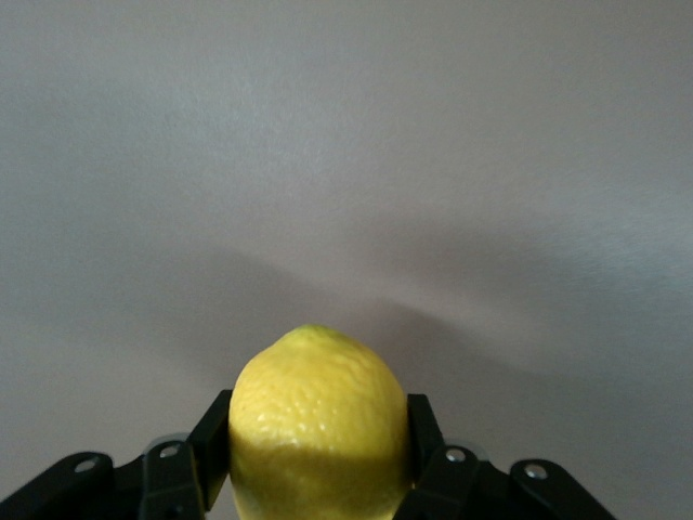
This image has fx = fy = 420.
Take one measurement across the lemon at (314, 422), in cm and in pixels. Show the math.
True size ≈ 5.5 cm
Endpoints: (230, 422), (406, 422)
Apparent size = 406 - 230 = 176 px
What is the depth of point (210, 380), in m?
0.249
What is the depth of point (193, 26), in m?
0.217
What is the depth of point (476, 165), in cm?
21.2
